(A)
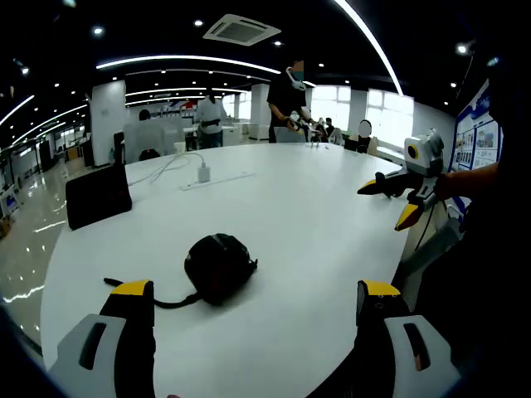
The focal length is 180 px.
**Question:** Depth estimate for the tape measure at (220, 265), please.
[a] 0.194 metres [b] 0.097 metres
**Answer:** a

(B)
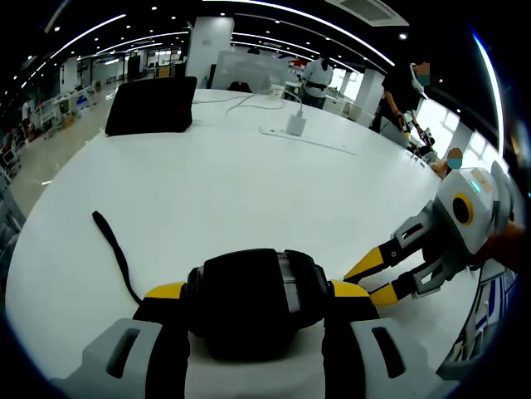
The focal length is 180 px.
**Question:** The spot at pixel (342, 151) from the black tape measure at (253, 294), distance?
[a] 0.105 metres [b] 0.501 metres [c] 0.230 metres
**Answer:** b

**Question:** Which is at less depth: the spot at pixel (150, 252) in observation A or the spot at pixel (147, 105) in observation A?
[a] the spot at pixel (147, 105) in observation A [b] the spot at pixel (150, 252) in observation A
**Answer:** b

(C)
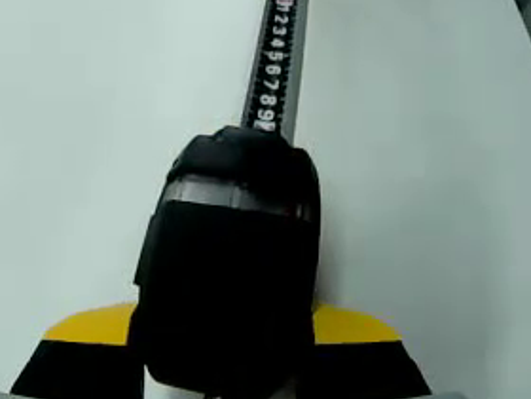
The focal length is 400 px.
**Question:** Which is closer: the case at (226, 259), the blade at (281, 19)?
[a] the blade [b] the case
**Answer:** b

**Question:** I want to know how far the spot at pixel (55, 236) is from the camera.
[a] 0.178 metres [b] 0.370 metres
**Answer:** a

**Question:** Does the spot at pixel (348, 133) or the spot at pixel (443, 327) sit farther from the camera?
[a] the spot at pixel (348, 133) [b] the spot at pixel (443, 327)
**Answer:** a

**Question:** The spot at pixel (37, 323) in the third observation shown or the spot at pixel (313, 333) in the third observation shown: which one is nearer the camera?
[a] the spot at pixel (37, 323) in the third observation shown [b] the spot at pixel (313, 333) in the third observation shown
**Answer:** b

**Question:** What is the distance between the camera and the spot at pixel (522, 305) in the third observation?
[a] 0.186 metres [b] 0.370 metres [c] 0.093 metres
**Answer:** a

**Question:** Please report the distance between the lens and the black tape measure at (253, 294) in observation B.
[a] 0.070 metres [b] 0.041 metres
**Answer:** a

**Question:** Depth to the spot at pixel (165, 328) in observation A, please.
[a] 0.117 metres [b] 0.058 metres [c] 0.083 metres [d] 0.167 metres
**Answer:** d

